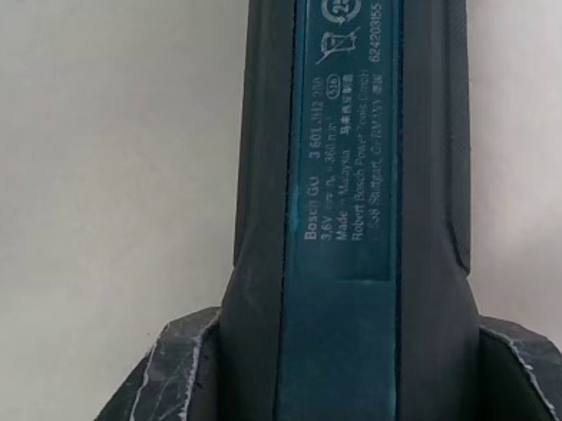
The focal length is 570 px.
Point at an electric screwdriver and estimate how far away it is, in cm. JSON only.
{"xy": [350, 322], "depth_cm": 7.2}
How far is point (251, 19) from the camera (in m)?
0.088
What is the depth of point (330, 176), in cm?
7.5
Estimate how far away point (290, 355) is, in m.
0.072
